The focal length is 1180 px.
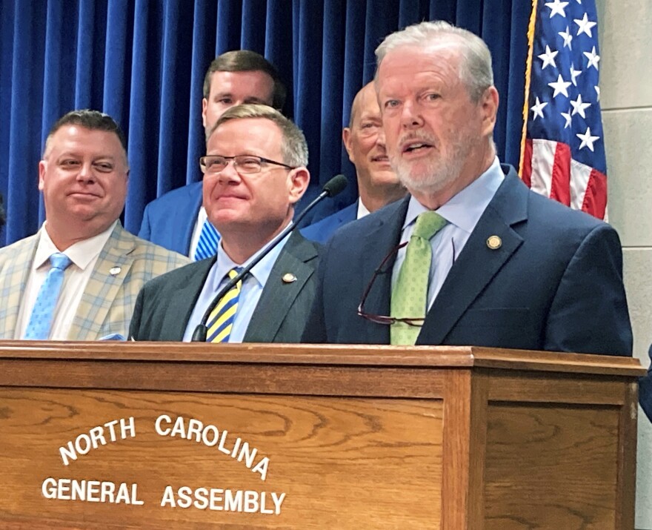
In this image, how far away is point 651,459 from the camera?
343cm

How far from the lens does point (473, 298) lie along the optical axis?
226 cm

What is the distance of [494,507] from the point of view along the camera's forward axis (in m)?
1.72

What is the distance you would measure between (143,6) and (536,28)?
1718 millimetres

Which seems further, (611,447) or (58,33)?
(58,33)

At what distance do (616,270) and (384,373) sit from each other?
0.74 meters

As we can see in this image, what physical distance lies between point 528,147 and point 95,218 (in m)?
1.31

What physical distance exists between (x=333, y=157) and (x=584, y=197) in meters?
1.02

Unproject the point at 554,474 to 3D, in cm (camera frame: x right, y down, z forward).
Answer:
(36, 33, 187)

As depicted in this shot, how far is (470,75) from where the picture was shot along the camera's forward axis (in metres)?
2.61

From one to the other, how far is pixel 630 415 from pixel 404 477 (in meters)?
0.58

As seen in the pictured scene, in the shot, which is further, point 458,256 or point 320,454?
point 458,256

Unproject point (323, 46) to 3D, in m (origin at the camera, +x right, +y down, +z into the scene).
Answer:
(-0.01, -0.77, 4.16)

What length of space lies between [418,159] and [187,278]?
2.73 ft

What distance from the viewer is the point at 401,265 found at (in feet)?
7.85

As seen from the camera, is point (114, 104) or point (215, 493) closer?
point (215, 493)

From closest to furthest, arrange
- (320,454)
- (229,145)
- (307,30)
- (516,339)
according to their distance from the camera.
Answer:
(320,454)
(516,339)
(229,145)
(307,30)

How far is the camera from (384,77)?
8.60 ft

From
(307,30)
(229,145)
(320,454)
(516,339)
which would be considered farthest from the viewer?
(307,30)

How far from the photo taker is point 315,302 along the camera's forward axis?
8.29 feet

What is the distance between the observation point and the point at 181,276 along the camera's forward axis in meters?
3.10

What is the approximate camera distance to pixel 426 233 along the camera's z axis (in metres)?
2.42

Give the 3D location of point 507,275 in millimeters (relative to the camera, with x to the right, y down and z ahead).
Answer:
(354, 20, 2297)
